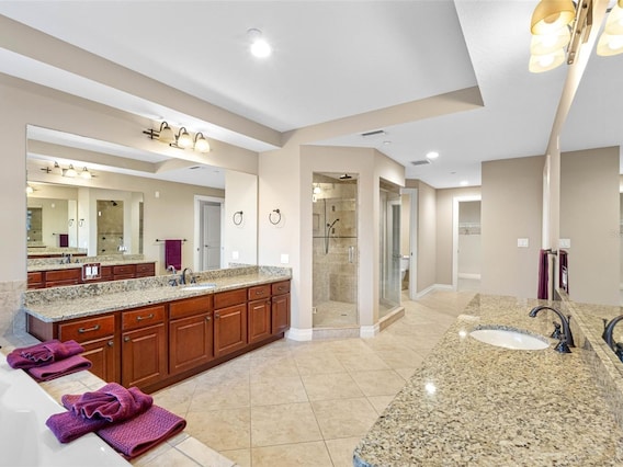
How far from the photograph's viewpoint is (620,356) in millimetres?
1044

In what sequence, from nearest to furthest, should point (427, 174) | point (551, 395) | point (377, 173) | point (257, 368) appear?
point (551, 395)
point (257, 368)
point (377, 173)
point (427, 174)

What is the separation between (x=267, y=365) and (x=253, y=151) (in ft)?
8.74

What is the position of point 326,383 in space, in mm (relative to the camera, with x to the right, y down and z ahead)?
(131, 1373, 2893)

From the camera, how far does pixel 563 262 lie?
2.13 meters

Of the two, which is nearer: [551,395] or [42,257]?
[551,395]

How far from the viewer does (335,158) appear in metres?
4.08

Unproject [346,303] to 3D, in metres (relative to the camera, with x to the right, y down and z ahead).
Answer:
(0.51, 1.04, 4.73)

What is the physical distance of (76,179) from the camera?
2709mm

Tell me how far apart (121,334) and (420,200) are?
5.83 metres

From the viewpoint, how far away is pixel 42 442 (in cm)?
111

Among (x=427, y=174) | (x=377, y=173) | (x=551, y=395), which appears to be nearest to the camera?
(x=551, y=395)

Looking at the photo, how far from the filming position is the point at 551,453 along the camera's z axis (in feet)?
2.54

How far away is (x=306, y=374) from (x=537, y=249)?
357cm

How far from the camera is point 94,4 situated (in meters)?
1.78

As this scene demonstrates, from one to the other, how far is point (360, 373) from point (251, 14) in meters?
3.08

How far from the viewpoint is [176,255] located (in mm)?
3518

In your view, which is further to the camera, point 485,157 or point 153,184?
point 485,157

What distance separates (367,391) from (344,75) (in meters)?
2.70

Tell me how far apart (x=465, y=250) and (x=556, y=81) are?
7.72 meters

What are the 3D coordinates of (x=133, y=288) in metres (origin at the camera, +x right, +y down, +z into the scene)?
(-1.73, 0.54, 2.98)

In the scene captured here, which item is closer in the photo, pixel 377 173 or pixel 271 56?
pixel 271 56

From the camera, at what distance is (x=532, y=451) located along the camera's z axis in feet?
2.56
